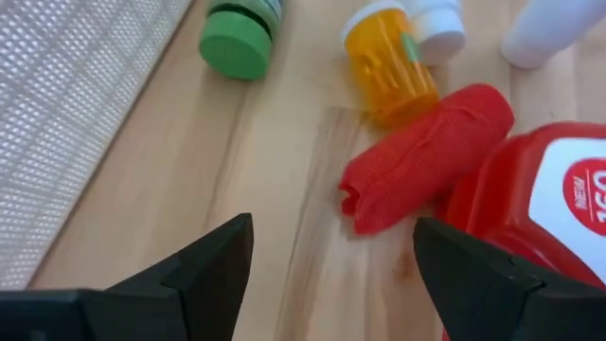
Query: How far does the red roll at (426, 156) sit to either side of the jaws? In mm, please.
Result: 56 mm to the right, roughly.
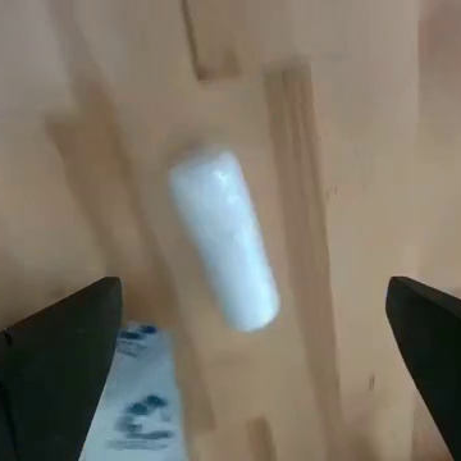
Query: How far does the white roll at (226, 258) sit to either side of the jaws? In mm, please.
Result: 11 mm to the left, roughly.
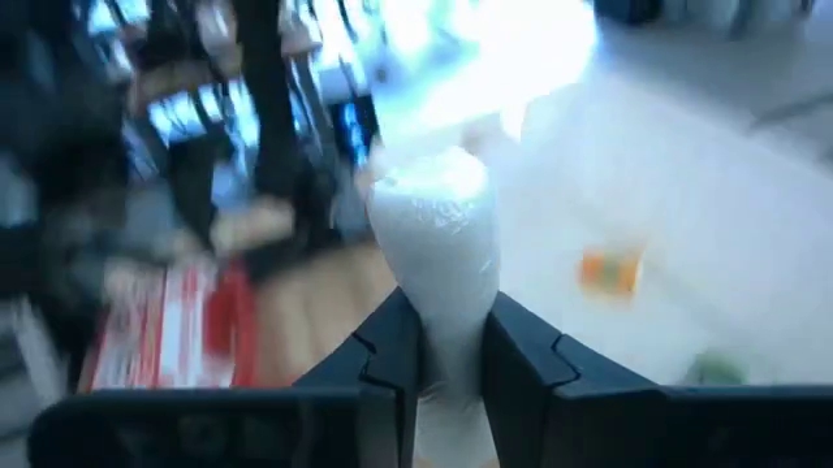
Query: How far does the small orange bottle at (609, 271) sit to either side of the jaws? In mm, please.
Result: 218 mm to the right, roughly.
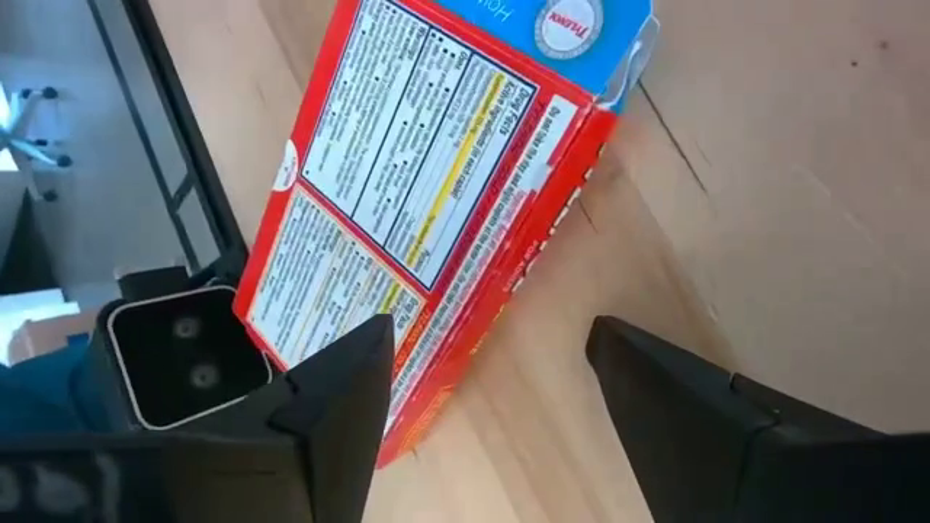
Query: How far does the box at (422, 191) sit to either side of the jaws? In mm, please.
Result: 21 mm to the left, roughly.
